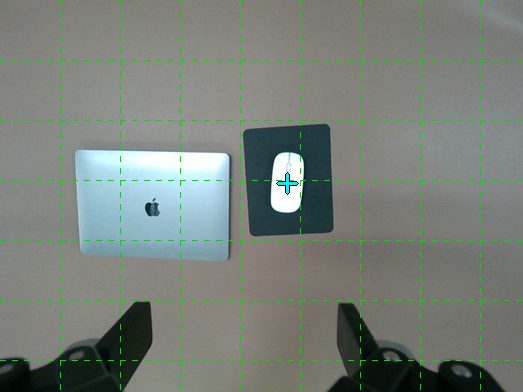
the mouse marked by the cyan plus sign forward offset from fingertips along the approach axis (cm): 43.5
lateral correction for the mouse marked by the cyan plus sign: right
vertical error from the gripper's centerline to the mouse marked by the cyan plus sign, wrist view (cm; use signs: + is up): +5.5
